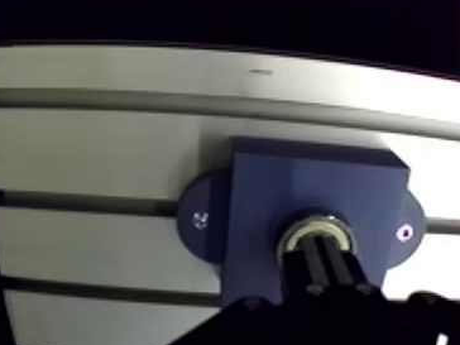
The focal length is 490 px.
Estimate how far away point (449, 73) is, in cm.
20.3
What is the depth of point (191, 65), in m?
0.197
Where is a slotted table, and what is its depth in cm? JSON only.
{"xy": [102, 144], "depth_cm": 21.1}
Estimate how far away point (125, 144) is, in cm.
21.1
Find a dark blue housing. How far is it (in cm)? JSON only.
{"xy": [311, 176], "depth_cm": 19.4}
